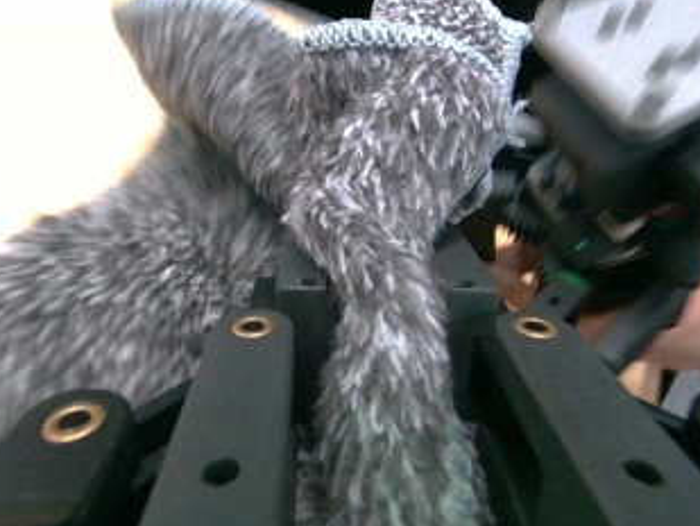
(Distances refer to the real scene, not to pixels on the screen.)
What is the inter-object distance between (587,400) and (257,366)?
0.140ft

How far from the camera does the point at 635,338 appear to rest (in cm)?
16.5

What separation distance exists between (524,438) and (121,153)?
279mm

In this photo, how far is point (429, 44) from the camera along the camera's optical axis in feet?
0.325

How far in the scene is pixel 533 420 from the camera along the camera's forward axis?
61 millimetres

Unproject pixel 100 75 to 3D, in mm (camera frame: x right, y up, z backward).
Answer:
(-165, 124, -316)

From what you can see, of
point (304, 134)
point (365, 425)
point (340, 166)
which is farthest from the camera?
point (304, 134)

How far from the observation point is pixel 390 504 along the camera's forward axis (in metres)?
0.067

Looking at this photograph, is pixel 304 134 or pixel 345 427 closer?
pixel 345 427

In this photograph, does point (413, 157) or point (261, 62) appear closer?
point (413, 157)

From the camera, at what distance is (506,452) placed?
0.071 meters

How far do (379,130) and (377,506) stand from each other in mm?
65

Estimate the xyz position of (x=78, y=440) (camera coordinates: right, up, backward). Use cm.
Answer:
(-3.2, -2.1, -5.6)

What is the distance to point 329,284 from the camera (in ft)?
0.280

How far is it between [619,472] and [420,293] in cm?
3.8

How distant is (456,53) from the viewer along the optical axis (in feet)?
0.323

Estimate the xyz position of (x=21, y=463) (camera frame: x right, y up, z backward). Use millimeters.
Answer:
(-36, -22, -53)

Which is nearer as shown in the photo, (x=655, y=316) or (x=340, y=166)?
(x=340, y=166)

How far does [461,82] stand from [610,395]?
0.208 feet

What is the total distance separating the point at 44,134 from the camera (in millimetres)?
276

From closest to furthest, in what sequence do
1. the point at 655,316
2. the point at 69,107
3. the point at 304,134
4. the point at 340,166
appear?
the point at 340,166, the point at 304,134, the point at 655,316, the point at 69,107

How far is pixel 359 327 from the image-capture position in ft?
0.259

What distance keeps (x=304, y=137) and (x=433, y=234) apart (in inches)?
1.61
